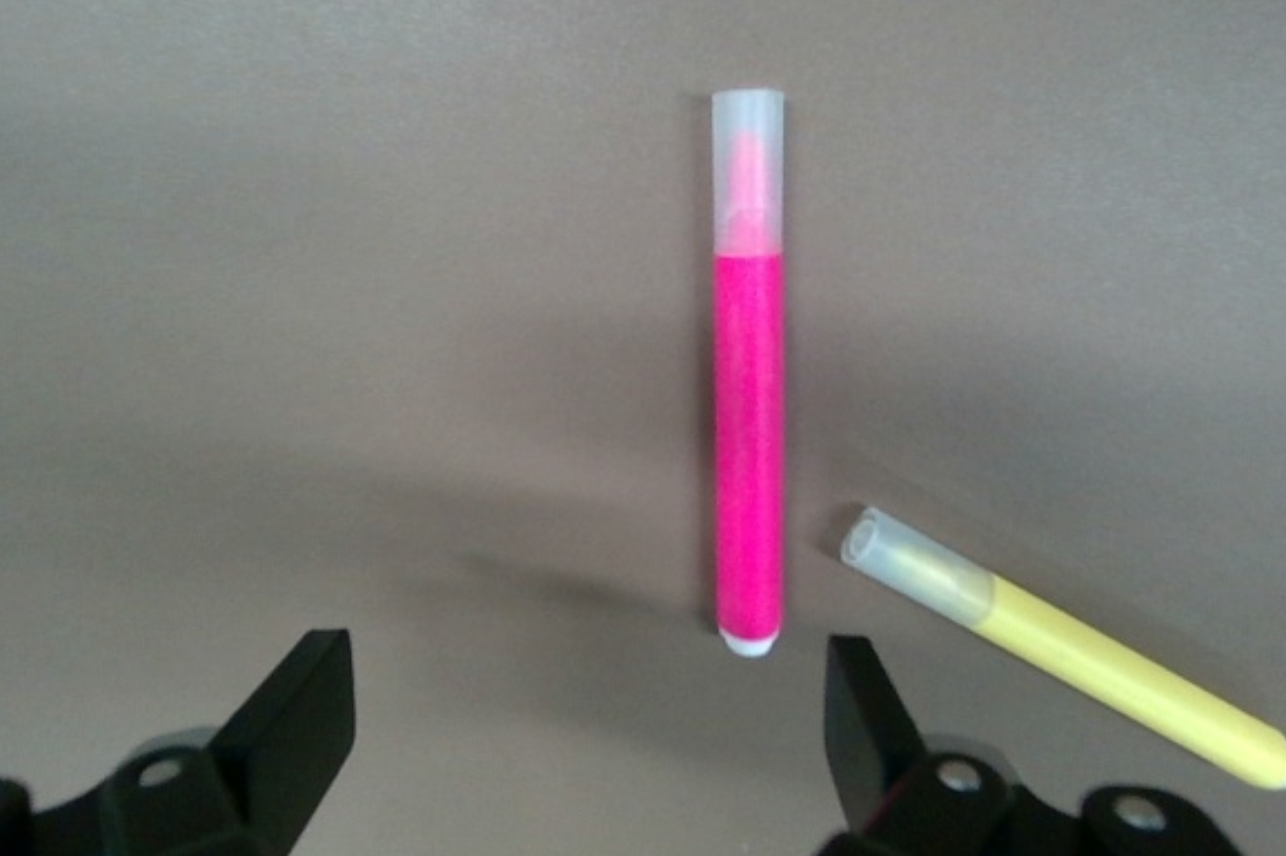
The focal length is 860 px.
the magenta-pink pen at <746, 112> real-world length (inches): 5
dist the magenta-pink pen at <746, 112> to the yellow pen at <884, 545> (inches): 4
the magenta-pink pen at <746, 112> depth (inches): 7
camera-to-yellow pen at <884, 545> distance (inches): 8
